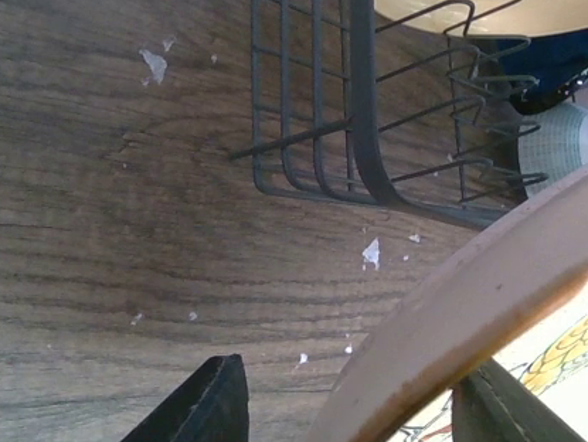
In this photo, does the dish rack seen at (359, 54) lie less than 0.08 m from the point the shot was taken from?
No.
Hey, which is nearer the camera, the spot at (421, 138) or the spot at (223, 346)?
spot at (223, 346)
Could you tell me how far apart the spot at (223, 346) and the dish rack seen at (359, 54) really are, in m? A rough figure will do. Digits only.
0.15
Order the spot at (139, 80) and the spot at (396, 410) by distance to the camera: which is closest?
spot at (396, 410)
